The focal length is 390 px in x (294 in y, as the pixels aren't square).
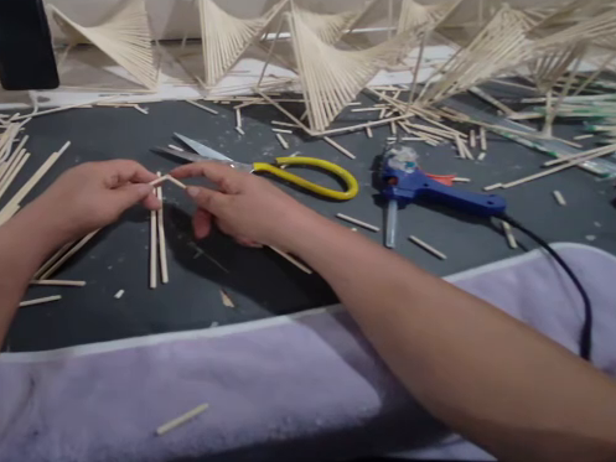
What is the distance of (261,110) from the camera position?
509 mm

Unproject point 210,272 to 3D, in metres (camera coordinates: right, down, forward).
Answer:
(-0.084, 0.047, 0.350)

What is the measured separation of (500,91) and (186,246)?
1.848 feet

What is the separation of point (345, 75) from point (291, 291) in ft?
1.079

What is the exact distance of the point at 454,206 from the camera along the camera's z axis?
450mm

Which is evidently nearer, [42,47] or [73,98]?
[42,47]

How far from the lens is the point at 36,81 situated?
1.316 ft

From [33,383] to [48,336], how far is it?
0.041 m

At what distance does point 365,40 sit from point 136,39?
0.451 meters

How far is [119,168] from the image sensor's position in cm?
29.6

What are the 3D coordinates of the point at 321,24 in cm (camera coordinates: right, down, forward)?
(3.1, -41.7, 55.1)

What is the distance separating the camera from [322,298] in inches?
14.02

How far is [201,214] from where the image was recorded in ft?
1.124

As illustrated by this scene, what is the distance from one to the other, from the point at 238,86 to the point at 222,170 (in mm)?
293

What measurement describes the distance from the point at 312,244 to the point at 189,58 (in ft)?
1.571

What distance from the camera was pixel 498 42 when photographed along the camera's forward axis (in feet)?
1.717

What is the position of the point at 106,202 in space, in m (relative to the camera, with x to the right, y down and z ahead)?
(-0.151, -0.024, 0.276)

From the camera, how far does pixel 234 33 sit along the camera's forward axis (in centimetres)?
47.7

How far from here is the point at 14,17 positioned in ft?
1.113
